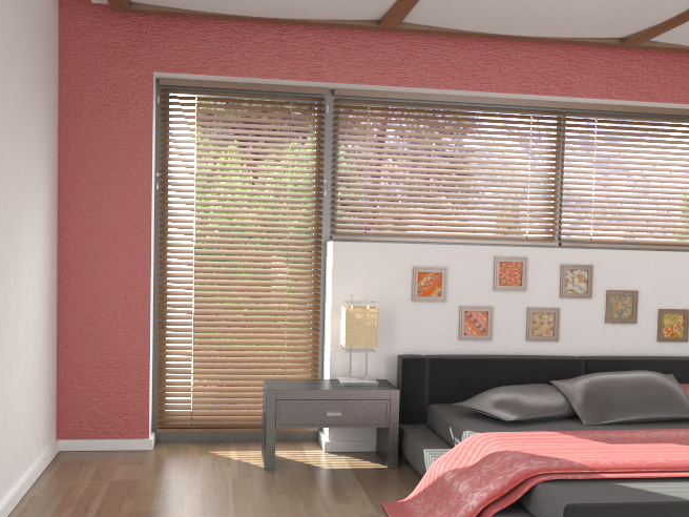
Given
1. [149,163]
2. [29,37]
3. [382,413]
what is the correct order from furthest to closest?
[149,163]
[382,413]
[29,37]

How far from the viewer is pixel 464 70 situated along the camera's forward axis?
547 cm

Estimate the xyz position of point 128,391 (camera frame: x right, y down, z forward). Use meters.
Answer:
(-1.21, 0.75, 5.24)

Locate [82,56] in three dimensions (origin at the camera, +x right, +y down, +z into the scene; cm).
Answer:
(-142, -109, 519)

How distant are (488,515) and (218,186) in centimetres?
280

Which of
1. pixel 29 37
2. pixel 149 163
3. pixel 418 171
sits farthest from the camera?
pixel 418 171

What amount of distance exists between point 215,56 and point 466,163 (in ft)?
5.32

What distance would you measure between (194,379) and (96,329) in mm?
636

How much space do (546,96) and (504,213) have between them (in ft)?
2.43

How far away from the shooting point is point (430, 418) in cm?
509

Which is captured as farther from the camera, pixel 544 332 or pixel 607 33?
pixel 544 332

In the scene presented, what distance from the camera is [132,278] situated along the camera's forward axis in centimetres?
524

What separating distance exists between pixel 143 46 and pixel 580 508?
350 centimetres

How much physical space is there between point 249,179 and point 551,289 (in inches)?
74.5

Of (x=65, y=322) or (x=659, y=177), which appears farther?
(x=659, y=177)

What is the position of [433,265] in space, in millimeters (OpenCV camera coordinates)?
(512, 40, 5358)

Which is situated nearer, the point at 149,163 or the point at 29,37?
the point at 29,37

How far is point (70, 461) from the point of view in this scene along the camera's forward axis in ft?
16.2

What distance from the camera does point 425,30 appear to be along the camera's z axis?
516cm

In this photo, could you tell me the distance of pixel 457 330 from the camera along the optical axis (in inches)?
212

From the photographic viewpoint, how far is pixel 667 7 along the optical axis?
4.48 m

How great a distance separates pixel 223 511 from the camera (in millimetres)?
4034

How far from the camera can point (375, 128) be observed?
18.5 feet
